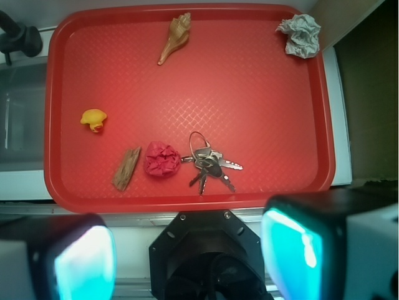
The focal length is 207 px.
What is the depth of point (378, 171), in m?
0.258
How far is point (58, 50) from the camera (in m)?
0.297
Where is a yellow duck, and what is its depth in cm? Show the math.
Location: (94, 119)
Opposite edges: (84, 112), (103, 125)
Apparent size = sqrt((103 - 84)^2 + (125 - 112)^2) = 23 px
Actual size: about 3.0 cm
Distance = focal length * actual size / apparent size = 207 * 3.0 / 23 = 27.0 cm
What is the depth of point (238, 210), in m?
0.288
